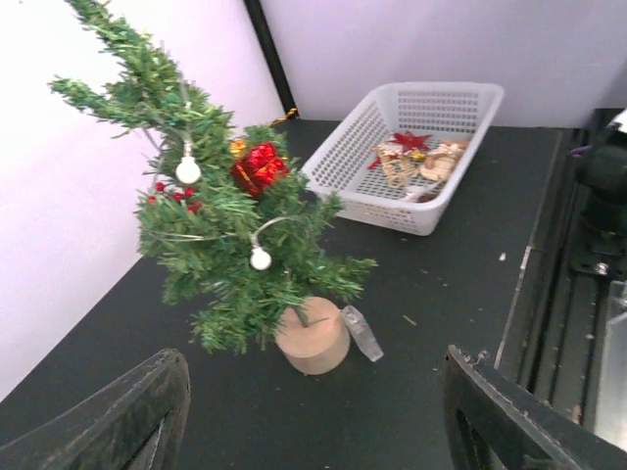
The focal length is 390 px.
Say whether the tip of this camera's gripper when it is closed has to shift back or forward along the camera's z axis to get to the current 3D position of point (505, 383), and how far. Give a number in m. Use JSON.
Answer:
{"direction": "back", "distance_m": 0.022}

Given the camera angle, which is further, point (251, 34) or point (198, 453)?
point (251, 34)

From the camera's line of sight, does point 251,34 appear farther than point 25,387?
Yes

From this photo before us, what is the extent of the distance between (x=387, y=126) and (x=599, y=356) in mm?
583

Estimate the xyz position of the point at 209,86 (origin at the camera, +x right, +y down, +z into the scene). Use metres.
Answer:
(-0.244, -0.350, 0.884)

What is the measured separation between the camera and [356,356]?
0.52m

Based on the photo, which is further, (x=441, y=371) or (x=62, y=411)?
(x=62, y=411)

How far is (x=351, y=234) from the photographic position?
687 mm

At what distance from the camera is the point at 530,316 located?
49.8 centimetres

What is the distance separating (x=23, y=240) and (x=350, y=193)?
21.64 inches

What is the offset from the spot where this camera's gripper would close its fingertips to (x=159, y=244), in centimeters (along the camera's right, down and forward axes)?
(-12.7, -2.8, 21.5)

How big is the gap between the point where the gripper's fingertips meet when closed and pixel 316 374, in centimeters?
45.1

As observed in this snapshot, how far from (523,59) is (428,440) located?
70.2 cm

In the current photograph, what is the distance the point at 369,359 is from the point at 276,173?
307 millimetres

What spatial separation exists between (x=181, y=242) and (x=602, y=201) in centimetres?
52.0

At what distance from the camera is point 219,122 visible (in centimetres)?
31.5

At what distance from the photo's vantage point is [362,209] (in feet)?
2.10

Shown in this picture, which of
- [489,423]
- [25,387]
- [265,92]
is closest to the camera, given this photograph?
[489,423]

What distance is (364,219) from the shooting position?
2.218 ft

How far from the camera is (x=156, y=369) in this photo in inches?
3.12

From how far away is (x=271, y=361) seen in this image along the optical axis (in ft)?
1.82

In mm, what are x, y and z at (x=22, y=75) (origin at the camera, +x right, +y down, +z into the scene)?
(-456, -253, 593)

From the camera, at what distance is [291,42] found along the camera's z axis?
3.148ft

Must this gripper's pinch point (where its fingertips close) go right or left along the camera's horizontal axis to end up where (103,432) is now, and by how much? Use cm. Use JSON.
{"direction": "left", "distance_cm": 3.4}

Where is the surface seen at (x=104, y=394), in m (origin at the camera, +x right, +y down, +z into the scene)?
(-0.038, 0.028, 0.069)

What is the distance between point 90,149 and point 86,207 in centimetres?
10.7

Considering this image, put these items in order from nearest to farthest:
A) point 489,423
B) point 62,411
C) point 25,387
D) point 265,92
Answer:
1. point 489,423
2. point 62,411
3. point 25,387
4. point 265,92
